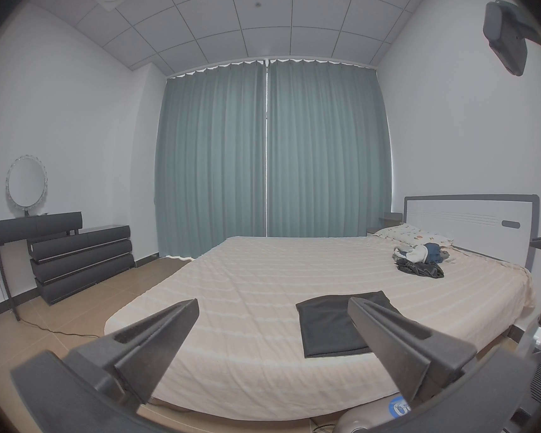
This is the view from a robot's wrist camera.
From the viewpoint of this shot, is the point at <242, 198> under 1m away? Yes or no? no
Need depth of the point at <357, 200> from the camera. Give it in metres. Use a full sentence. The photo places the point at <357, 200> at a depth of 1.94m.
The point at <343, 350> or the point at <226, 160>, which one's closer? Use a full sentence. Measured from the camera, the closer of the point at <226, 160> and the point at <343, 350> is the point at <343, 350>.
I'd like to know the distance between the point at <357, 200> and the point at <343, 350>. Give it in metres. Use a full sentence. The 3D distance between the point at <357, 200> and the point at <343, 350> comes to 1.98m.
Tell me the distance from the camera to the point at <222, 94>. Give it in metres. Use a full sentence. The photo places the point at <222, 94> at a depth of 1.93m.
What's the depth of the point at <125, 183> in this frame in metres? Use a full sentence. The point at <125, 183> has a depth from the camera of 1.59m.
Depth to the point at <390, 99>, please. Give it in metres. Use a full sentence. In camera coordinates, the point at <390, 99> has a depth of 1.61m.
